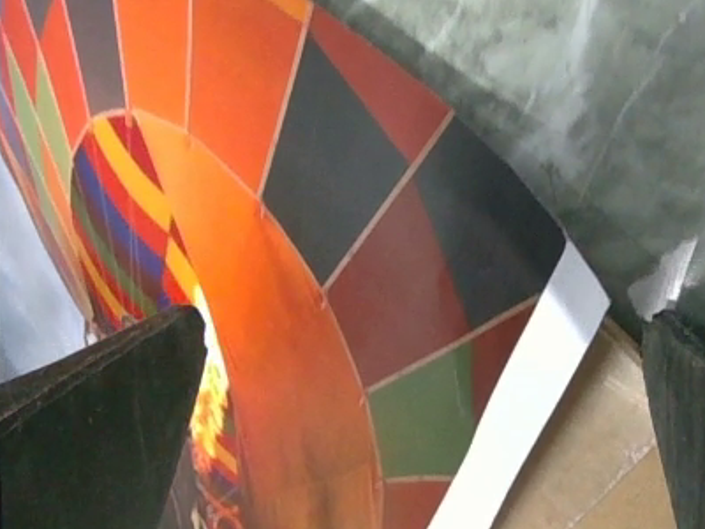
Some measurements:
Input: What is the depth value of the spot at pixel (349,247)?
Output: I'd estimate 21.1 centimeters.
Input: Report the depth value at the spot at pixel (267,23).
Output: About 20.5 centimeters.
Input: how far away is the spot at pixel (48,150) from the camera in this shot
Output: I'd estimate 33.4 centimeters.
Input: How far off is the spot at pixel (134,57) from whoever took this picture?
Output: I'd estimate 25.8 centimeters.
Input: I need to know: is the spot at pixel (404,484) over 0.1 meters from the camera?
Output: yes
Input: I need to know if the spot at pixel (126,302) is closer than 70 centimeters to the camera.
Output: yes
